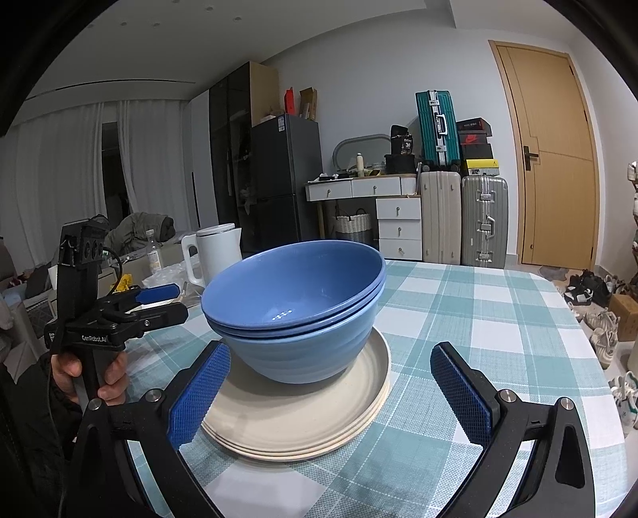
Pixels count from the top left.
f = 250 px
Prompt: Please estimate how far the spot at (151, 159) lies from the white kettle at (215, 255).
Response: 11.3 ft or so.

Prompt: Now find how far the spot at (535, 256) is from the spot at (142, 192).
Response: That's roughly 17.1 ft.

Prompt: Is the spot at (249, 248) at less than 5 ft from the camera? (yes/no)
Response: No

Prompt: quick check: the white kettle at (215, 255) or the spot at (151, 159) closer to cam?
Response: That's the white kettle at (215, 255).

Prompt: At what distance from the camera does the spot at (341, 71) appear?
Response: It's roughly 7.4 ft from the lens.

Prompt: Out of the spot at (220, 166) and the spot at (535, 256), which one is the farther away?
Response: The farther one is the spot at (220, 166).

Prompt: Where along the depth axis is the spot at (280, 275), counting from the camera?
Response: It's about 1.1 ft away.

